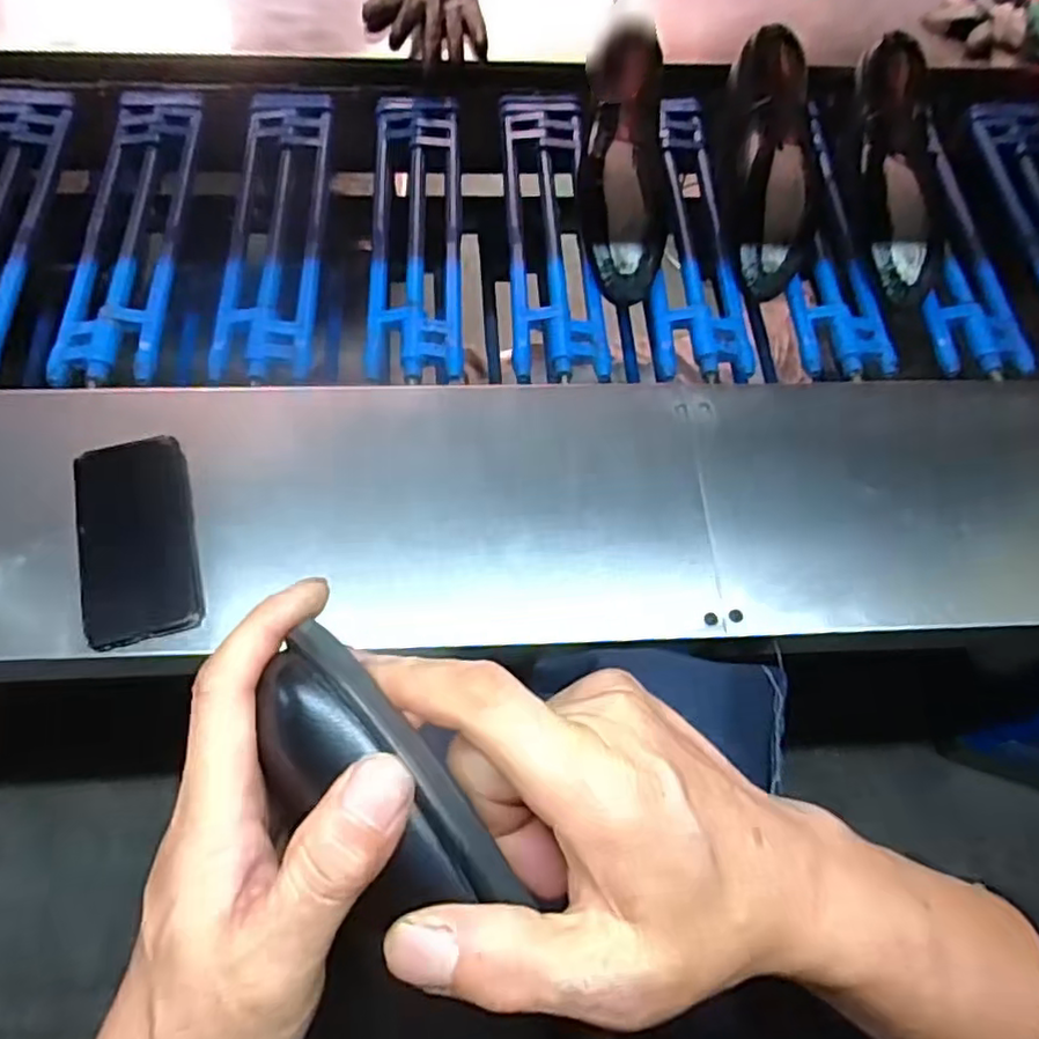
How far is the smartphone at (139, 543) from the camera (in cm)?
53.8
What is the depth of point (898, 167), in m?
0.780
